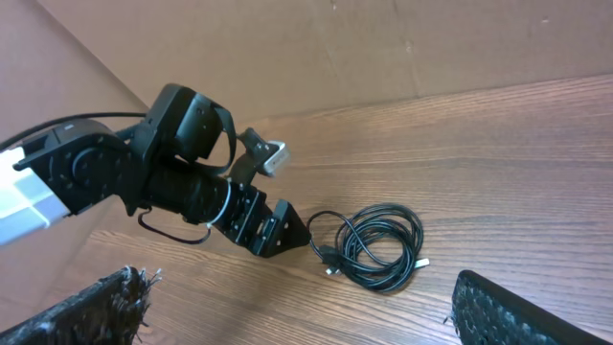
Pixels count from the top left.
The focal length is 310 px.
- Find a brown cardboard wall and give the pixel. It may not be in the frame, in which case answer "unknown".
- column 383, row 48
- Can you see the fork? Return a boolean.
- false
